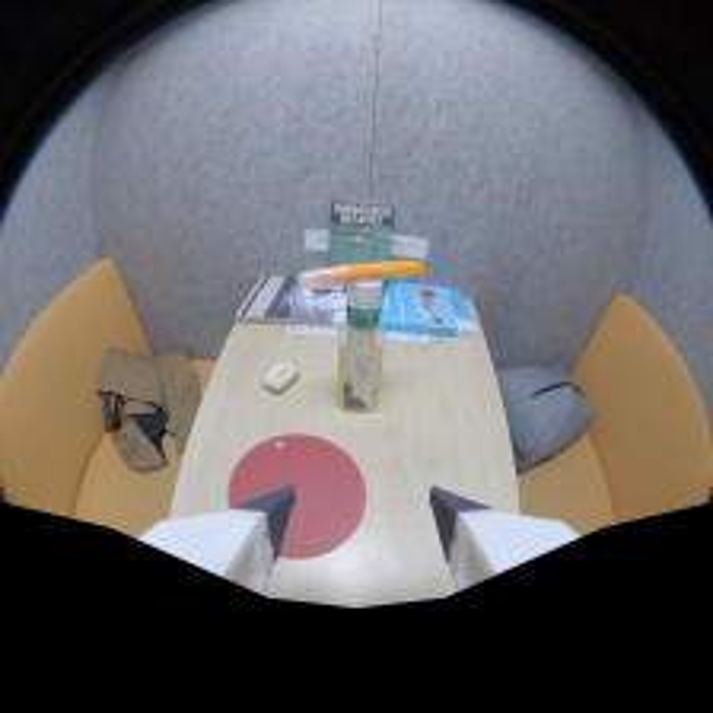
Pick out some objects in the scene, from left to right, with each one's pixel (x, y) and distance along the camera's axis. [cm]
- magazine: [288, 300], 60.7 cm
- red round mat: [329, 488], 32.1 cm
- orange marker: [335, 275], 28.0 cm
- green book: [358, 233], 58.0 cm
- clear bottle: [361, 338], 32.8 cm
- blue book: [405, 307], 60.4 cm
- gray bag: [545, 409], 58.0 cm

